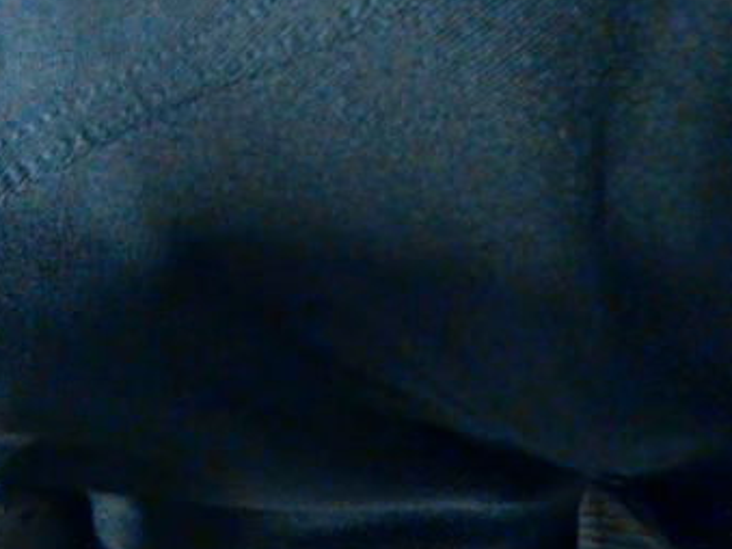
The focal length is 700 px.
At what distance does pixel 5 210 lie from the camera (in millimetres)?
76

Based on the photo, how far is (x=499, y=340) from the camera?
8.9 centimetres

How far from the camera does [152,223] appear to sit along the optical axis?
80mm

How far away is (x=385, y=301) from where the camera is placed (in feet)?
0.289

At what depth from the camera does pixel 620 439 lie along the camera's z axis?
9.5cm

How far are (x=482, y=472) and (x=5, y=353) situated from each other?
63mm

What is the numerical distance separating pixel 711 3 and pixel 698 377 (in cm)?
4.4

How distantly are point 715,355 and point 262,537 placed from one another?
0.211 ft

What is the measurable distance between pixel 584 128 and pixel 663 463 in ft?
0.155

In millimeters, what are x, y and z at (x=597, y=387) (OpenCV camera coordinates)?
(29, 14, 91)

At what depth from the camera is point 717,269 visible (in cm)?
8.4

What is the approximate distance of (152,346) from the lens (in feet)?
0.278

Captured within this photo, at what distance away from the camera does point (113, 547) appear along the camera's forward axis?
0.326 ft

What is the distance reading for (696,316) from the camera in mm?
87

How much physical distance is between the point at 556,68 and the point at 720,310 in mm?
36

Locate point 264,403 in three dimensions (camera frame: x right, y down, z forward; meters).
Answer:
(-0.013, 0.016, 0.089)

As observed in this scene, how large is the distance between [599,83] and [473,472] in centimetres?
5.2

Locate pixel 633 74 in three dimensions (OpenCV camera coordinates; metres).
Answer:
(0.029, -0.022, 0.078)
